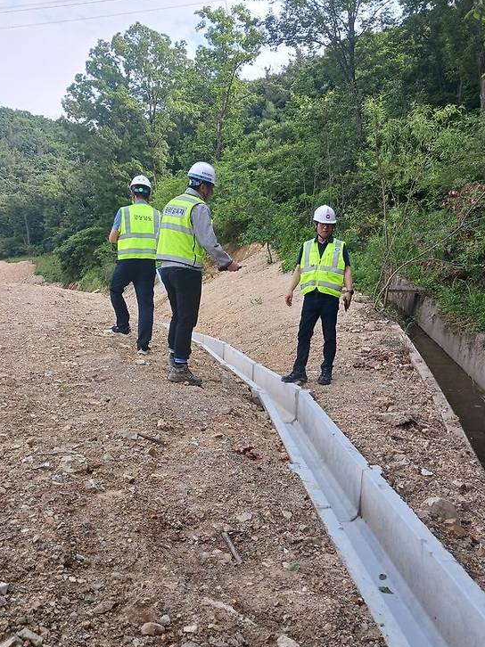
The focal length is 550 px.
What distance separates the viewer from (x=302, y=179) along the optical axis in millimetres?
15983

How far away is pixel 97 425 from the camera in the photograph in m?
3.84

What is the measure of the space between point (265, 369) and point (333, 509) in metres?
2.93

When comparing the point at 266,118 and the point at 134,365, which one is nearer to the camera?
the point at 134,365

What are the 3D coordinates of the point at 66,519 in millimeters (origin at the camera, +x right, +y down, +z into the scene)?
(-867, 964, 2650)

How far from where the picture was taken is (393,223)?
1041 cm

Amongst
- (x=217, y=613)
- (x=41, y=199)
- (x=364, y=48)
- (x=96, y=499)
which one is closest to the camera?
(x=217, y=613)

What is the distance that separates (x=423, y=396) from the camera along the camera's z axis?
5555mm

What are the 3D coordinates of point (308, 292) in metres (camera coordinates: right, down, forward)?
(0.69, -0.33, 5.84)

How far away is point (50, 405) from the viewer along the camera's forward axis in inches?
164

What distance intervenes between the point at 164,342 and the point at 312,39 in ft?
64.8

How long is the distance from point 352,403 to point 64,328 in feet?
11.8

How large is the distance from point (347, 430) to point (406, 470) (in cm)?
79

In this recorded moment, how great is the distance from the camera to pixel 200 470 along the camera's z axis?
3437 millimetres

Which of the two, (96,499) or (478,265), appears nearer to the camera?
(96,499)

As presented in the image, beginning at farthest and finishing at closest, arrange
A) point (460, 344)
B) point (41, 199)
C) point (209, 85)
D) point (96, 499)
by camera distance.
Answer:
point (41, 199)
point (209, 85)
point (460, 344)
point (96, 499)

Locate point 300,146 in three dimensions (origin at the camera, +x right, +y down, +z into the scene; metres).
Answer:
(1.67, -5.17, 16.08)

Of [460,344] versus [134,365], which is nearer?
[134,365]

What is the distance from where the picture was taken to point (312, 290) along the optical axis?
580 centimetres

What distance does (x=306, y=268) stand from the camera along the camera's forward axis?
5.82 m

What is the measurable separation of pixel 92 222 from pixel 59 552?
36.5 metres

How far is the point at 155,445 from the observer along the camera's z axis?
3713 millimetres

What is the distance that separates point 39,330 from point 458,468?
4717 millimetres
